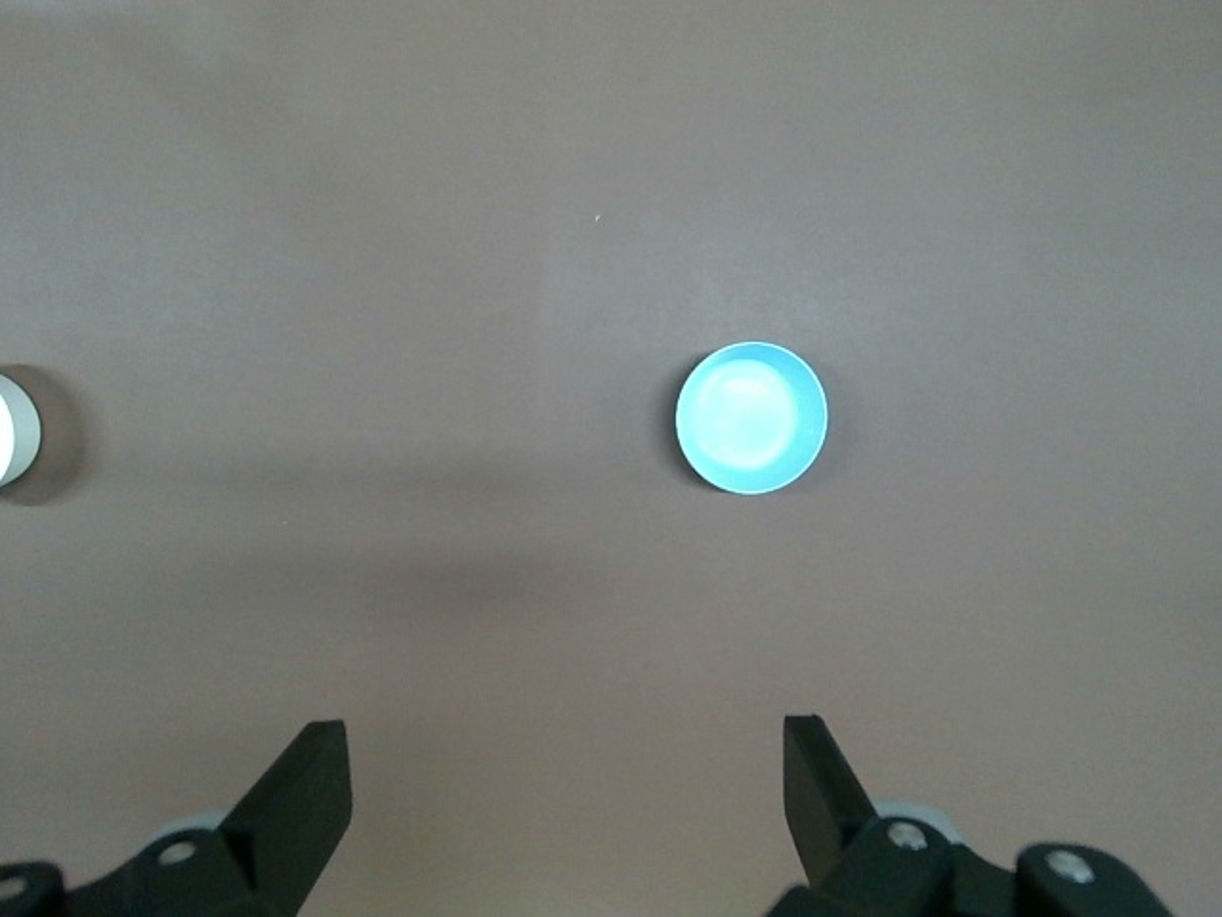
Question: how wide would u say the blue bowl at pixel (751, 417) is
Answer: About 5 in.

